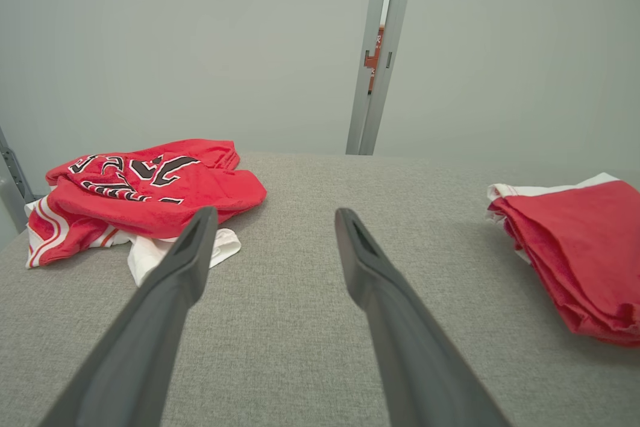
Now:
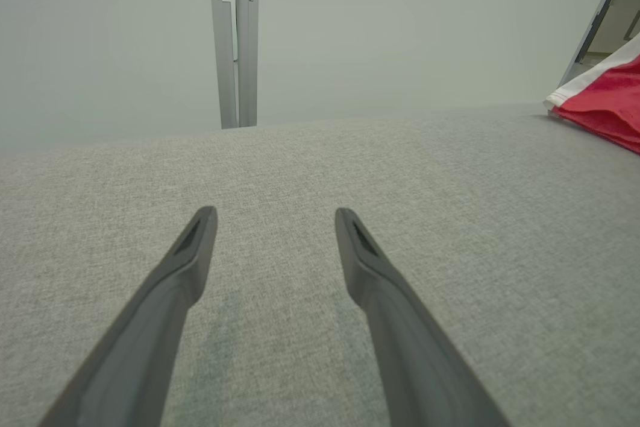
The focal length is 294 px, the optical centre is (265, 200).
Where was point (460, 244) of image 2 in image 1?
[490, 228]
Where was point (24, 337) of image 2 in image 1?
[297, 216]
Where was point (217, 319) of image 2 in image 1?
[368, 226]
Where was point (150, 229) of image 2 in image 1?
[335, 193]
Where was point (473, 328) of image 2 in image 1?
[480, 253]
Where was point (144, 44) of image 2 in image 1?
[307, 92]
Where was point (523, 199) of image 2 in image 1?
hidden
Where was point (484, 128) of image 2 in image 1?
[552, 180]
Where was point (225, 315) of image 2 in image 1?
[371, 225]
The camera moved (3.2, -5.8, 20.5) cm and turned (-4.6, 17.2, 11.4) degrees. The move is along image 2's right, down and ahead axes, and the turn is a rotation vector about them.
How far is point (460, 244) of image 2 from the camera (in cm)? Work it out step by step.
Match in image 1: (490, 228)
Lens distortion: small
Corrected for the turn = (490, 228) rotated by (4.6, -17.2, -11.4) degrees = (373, 172)
Parallax in x = 373 - 460 = -87 px
Pixels from centre = 373 - 265 = 108 px
Depth = (focal length × move right - pixels from centre × move ahead) / parallax = (294 × 3.2 - 108 × 20.5) / (-87) = (940.8 - 2214) / (-87) = -1273.2 / (-87) = 14.6 cm
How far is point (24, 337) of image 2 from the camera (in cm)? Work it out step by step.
Match in image 1: (297, 216)
Lens distortion: too large to triangulate
Estimated depth ≈ 10.8 cm
